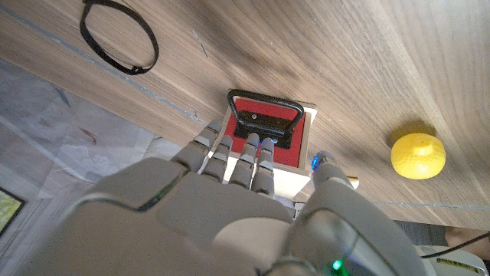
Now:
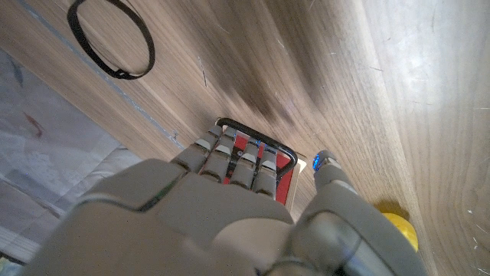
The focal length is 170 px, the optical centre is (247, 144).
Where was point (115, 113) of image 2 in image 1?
[143, 107]
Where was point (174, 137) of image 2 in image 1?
[195, 115]
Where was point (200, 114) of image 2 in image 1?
[211, 87]
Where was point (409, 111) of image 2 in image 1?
[410, 17]
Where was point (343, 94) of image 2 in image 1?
[336, 22]
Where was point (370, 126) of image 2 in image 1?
[372, 47]
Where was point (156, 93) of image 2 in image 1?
[169, 78]
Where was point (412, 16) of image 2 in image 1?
out of view
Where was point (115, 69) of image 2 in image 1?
[130, 67]
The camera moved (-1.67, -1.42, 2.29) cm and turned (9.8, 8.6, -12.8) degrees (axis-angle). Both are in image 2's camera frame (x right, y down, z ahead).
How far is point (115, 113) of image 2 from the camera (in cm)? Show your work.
Same point in image 1: (143, 107)
Lens distortion: small
Without the rotation = (143, 107) rotated by (-9.8, -8.6, 12.8) degrees = (118, 108)
Disparity in y = 108 − 113 = -5 px, too small to triangulate
Depth by eye ≈ 38.8 cm
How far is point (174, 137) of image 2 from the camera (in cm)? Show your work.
Same point in image 1: (195, 115)
Lens distortion: small
Without the rotation = (195, 115) rotated by (-9.8, -8.6, 12.8) degrees = (172, 129)
Disparity in y = 129 − 137 = -8 px, too small to triangulate
Depth by eye ≈ 35.9 cm
